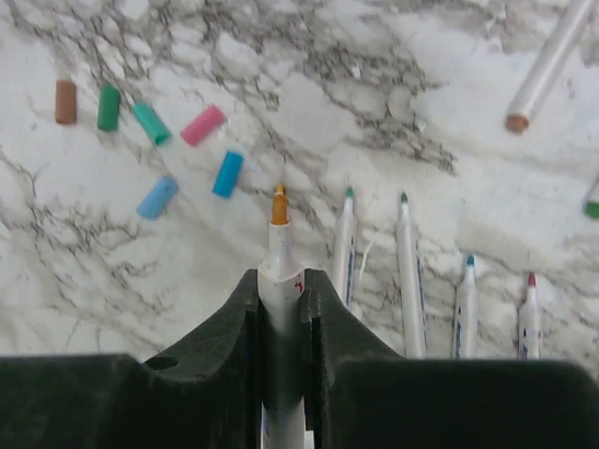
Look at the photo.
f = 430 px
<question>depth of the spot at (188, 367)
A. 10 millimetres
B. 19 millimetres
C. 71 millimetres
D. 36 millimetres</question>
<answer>C</answer>
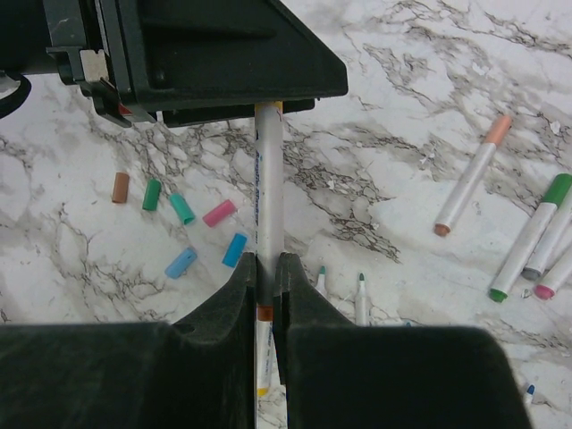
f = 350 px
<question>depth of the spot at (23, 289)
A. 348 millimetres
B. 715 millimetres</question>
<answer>A</answer>
